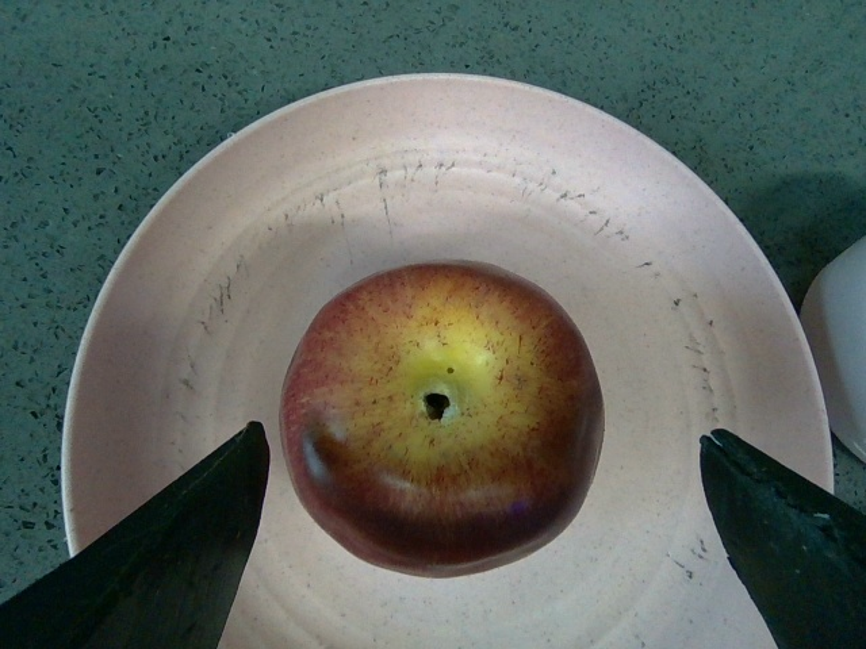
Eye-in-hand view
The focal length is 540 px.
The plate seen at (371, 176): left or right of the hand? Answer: Left.
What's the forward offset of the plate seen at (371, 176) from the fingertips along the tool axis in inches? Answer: About 5 in.
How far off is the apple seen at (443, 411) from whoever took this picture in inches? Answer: About 4 in.
